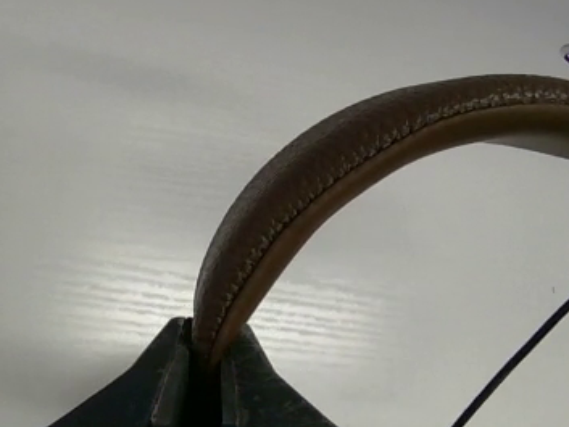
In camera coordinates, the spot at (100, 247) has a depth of 28.5 centimetres.
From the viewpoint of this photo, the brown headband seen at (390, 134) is 11.6 centimetres away.
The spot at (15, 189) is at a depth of 27.8 centimetres.
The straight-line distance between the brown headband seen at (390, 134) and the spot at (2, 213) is 21.3 centimetres.
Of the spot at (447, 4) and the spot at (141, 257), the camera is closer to the spot at (141, 257).
